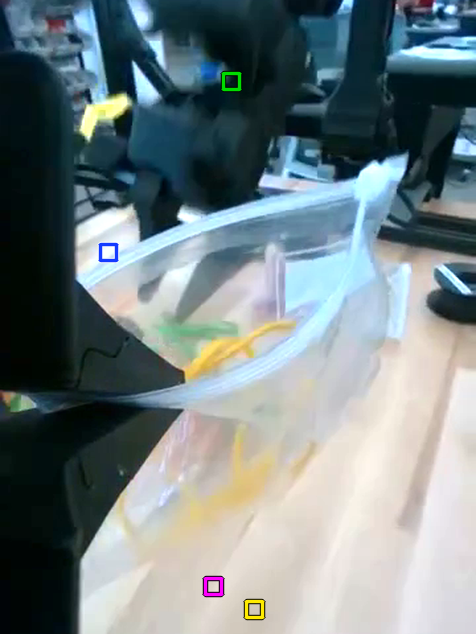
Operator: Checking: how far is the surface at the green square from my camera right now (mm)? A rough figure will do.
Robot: 261 mm
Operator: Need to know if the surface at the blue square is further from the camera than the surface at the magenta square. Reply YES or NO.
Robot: YES
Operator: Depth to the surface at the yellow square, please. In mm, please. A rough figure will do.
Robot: 214 mm
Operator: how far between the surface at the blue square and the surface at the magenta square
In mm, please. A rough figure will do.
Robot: 447 mm
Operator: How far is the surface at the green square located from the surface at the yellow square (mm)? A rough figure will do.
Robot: 297 mm
